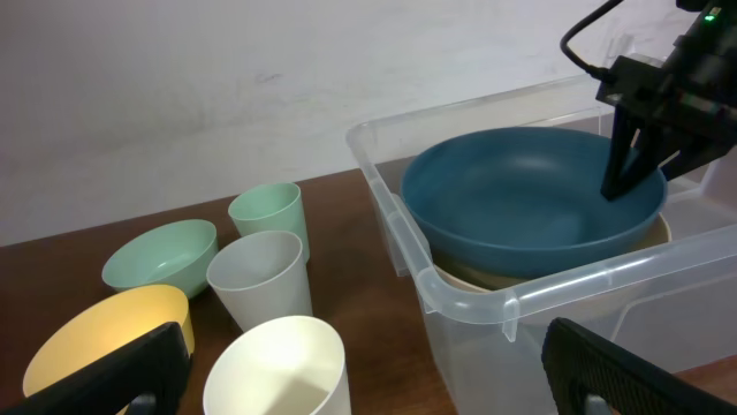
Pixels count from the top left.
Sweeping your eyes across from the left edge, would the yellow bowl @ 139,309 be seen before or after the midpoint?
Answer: before
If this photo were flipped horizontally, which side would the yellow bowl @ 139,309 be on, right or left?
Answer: right
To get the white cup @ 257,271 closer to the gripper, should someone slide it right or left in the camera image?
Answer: right
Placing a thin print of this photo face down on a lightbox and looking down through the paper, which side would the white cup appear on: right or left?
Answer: right
